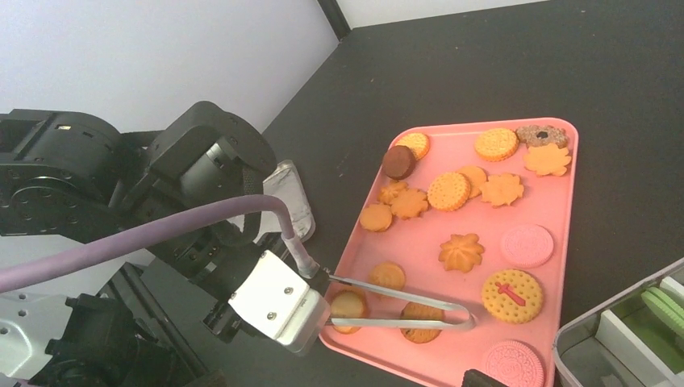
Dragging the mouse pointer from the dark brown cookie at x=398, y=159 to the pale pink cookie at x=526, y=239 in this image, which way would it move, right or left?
right
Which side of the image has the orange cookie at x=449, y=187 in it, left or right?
right
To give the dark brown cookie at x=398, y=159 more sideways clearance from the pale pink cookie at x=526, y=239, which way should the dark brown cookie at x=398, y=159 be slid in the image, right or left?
left
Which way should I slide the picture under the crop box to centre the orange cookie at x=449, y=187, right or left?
left
